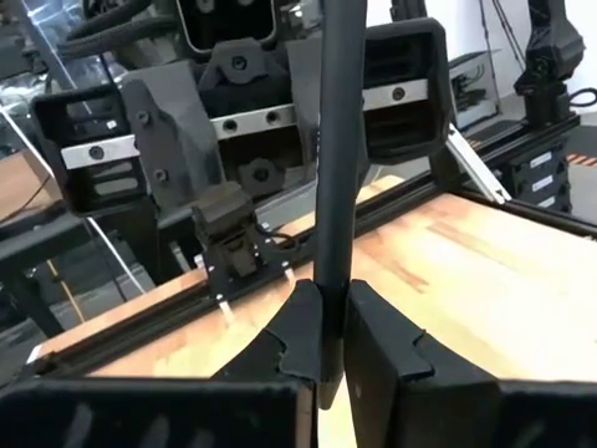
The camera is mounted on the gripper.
Operator: How much distance separates the camera from the thin dark pen @ (336, 148) in centimetres? Leave out the unit.
Robot: 9.0
Operator: From where the camera stands, is the surface at (220, 354) or the surface at (416, 359) closer?
Robot: surface at (416, 359)
Operator: What's the camera depth reading for the surface at (419, 141) in centimetres? Leave out the unit.
Robot: 19.6
Operator: Tell me how far into the scene the surface at (92, 283) sits, measured from the camera. Measure in centimetres. Leave out the unit.
Robot: 257.3
Operator: For this image, determine the depth of the surface at (460, 55). Measure in centimetres. Leave out the unit.
Robot: 328.3
Operator: depth from camera for the surface at (503, 250)
Measure in centimetres. Leave out the unit.
Robot: 47.1
